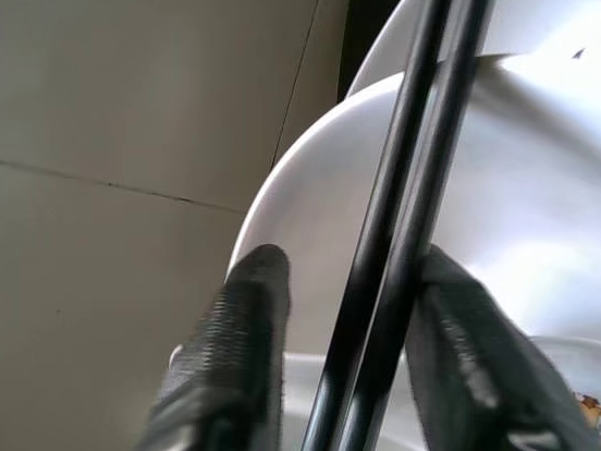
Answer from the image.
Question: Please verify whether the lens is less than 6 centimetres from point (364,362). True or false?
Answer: false

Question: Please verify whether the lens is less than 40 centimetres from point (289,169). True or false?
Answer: true

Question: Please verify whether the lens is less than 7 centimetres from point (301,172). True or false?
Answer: false

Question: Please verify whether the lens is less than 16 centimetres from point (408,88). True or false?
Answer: true

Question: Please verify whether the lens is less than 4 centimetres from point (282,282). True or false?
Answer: false

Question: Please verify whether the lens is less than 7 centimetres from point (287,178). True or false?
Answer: false

